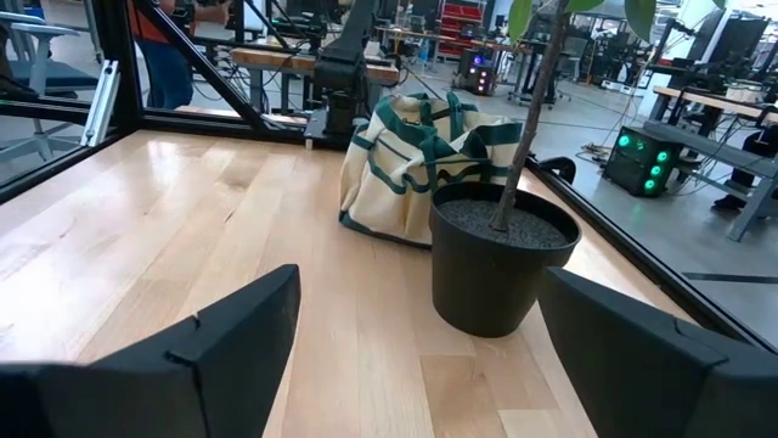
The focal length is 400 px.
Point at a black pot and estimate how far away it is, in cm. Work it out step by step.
Location: (488, 273)
Edge pixels: (433, 259), (568, 259)
Size in the image = 568 − 433 = 135 px
Real size ≈ 10.0 cm
Depth = focal length × real size / size in the image = 400 × 10.0 / 135 = 29.6 cm
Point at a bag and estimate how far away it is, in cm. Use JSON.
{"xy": [430, 144], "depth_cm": 35.1}
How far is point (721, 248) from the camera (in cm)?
240.0
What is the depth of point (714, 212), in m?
2.946
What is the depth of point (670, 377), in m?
0.064
